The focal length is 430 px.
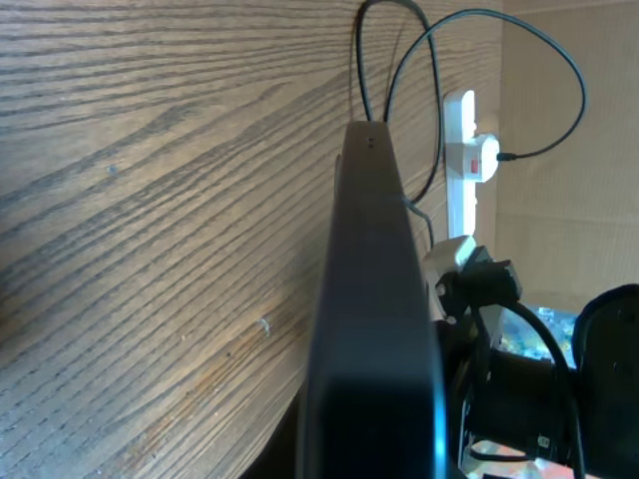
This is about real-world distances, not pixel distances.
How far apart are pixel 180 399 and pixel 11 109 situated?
5.75 inches

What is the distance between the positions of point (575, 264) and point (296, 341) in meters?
0.776

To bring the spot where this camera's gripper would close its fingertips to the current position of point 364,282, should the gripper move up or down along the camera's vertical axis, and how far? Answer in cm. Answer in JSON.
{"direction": "up", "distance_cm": 2.7}

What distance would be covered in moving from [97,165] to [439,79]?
0.427 meters

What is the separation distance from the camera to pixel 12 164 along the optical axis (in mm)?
145

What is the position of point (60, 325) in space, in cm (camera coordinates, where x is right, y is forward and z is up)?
(-9.6, 16.3, -3.2)

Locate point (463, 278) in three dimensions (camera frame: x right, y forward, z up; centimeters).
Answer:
(8.1, 23.9, -2.2)

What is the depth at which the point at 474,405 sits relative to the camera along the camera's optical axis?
0.253m

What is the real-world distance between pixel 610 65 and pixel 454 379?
0.711 meters

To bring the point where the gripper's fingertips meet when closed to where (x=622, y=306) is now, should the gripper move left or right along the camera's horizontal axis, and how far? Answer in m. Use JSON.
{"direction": "right", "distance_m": 0.144}

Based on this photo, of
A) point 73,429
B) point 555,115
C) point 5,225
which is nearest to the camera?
point 5,225

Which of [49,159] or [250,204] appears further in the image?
[250,204]

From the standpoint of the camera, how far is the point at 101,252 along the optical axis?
0.174m

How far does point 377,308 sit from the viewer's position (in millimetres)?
63

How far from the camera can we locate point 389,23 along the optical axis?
0.367 meters

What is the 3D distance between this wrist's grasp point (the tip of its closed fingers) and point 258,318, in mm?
172

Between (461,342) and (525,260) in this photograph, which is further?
(525,260)

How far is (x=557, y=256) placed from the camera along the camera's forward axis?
0.872 metres

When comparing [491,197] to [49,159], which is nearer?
[49,159]

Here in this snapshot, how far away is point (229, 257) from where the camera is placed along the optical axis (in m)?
0.235

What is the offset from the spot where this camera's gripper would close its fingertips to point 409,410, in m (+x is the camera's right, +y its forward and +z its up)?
(0.008, -0.044, 0.014)

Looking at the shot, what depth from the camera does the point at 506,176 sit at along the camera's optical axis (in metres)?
0.863

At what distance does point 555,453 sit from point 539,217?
72.1cm

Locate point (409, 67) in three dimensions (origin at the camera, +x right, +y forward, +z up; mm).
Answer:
(87, 414, 167)

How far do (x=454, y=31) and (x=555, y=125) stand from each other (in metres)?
0.369

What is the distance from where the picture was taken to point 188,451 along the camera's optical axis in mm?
226

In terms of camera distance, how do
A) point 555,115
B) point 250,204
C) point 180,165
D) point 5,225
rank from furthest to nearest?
point 555,115 > point 250,204 > point 180,165 > point 5,225
